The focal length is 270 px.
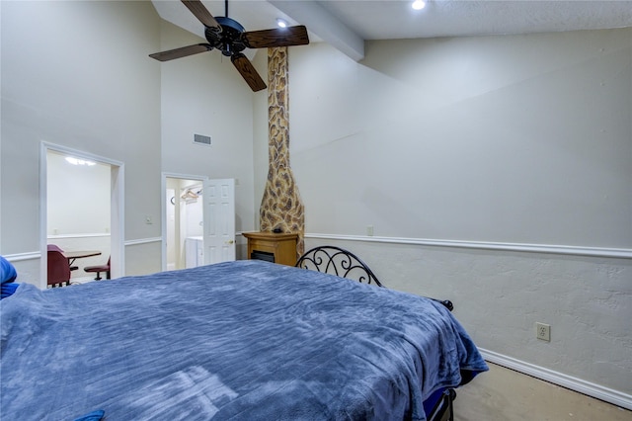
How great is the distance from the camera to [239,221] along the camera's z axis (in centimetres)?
506

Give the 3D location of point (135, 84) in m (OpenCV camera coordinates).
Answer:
(-2.51, -1.76, 3.70)

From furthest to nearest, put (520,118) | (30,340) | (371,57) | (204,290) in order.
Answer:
(371,57)
(520,118)
(204,290)
(30,340)

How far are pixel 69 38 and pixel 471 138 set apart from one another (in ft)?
13.8

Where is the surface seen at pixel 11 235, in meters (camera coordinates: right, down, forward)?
(-2.53, 0.21, 2.20)

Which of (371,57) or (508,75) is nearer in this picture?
(508,75)

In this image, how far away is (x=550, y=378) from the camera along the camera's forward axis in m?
2.00

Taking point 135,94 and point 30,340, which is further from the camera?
point 135,94

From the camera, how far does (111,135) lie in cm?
336

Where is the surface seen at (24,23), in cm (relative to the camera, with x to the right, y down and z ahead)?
(-258, -166, 235)

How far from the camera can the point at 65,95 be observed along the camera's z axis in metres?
2.79

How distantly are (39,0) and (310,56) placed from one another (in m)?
2.97

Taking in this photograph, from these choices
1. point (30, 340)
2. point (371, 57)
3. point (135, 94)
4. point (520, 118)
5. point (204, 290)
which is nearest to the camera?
point (30, 340)

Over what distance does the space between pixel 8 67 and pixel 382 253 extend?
3.85 metres

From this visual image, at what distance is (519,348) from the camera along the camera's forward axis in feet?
7.09

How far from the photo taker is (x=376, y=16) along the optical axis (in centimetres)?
254

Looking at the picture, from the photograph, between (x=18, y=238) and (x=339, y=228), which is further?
(x=339, y=228)

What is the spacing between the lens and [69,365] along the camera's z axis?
81cm

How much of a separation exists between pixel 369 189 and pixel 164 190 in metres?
3.20

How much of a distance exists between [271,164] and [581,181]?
3.97 meters

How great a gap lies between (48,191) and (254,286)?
223 inches

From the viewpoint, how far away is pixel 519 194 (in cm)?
217

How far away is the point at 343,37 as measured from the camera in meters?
2.83
